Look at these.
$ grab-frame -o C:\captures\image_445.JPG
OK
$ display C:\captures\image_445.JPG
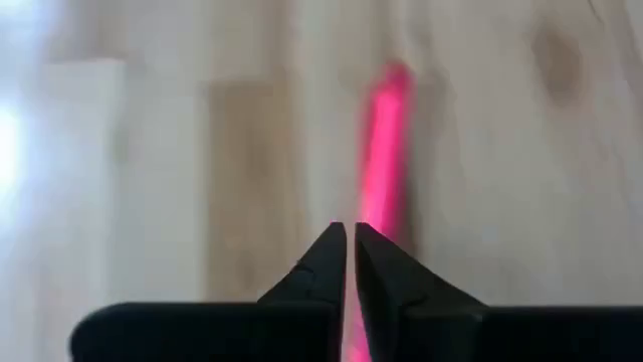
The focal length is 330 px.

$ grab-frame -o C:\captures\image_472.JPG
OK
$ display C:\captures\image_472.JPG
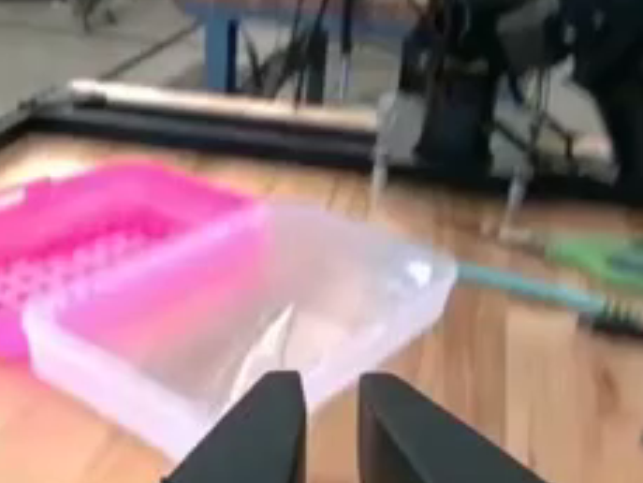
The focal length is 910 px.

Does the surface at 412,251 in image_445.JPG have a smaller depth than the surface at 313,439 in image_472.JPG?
Yes.
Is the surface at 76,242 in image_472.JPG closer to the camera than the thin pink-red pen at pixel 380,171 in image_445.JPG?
No.
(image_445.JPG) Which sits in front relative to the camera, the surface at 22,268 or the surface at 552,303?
surface at 552,303
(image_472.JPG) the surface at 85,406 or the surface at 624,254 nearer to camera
surface at 85,406
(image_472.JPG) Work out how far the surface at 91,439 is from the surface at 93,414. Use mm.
20
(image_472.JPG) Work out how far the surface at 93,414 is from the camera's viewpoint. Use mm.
415
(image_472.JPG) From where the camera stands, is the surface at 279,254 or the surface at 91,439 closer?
surface at 91,439
